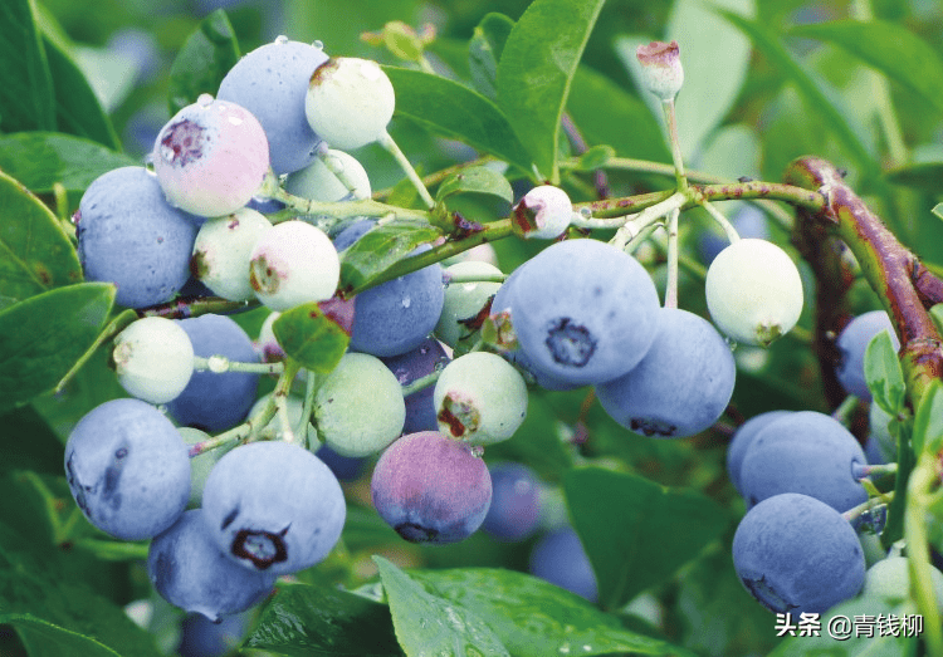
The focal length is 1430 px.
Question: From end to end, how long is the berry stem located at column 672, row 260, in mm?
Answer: I'd say 10 millimeters.

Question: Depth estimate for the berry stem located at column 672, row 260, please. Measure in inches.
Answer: About 5.9 inches.

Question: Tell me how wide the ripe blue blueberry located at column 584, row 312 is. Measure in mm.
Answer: Maybe 15 millimeters.

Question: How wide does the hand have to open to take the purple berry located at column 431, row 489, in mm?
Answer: About 13 millimeters, judging by the image.

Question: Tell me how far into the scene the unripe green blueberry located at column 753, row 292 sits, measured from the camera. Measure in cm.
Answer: 14.7 centimeters or so.

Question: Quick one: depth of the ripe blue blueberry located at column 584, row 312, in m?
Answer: Maybe 0.138 meters.

